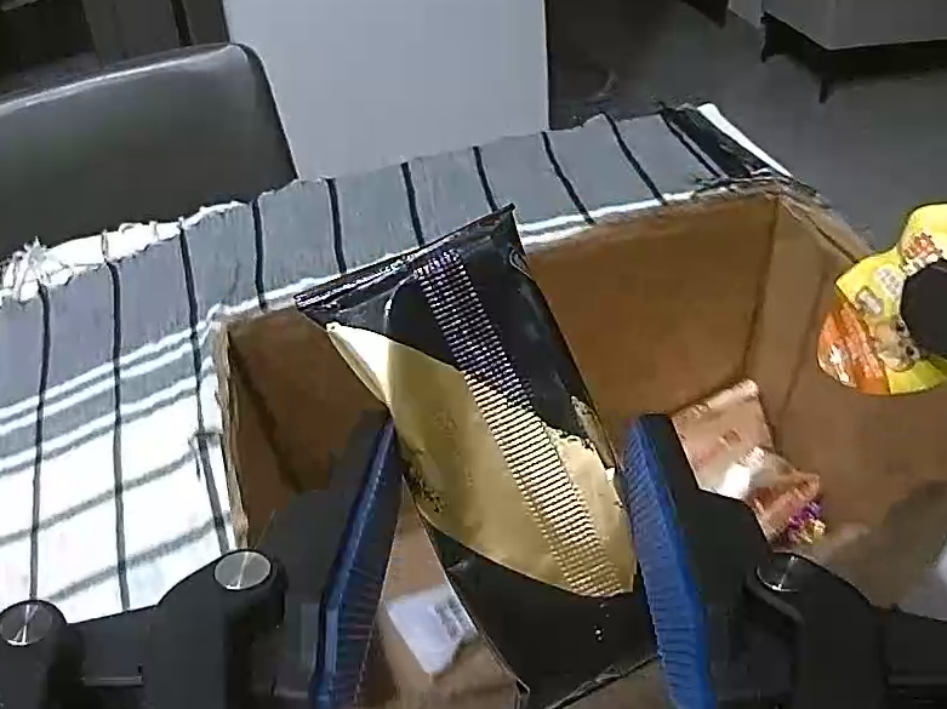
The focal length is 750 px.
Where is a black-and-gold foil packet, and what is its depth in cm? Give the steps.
Pixel: (450, 331)
Endpoints: (416, 506), (602, 427)
Span in pixels = √((602 - 416)² + (506 - 427)²) = 202 px
True span ≈ 3.3 cm
Distance from the camera = focal length × true span / span in pixels = 750 × 3.3 / 202 = 12.3 cm
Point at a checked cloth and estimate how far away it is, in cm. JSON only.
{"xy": [60, 457], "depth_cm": 38.2}
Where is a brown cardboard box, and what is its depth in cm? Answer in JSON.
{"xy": [673, 303], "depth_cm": 31.4}
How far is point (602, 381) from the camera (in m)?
0.33
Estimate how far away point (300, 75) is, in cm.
133.5
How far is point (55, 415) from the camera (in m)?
0.41
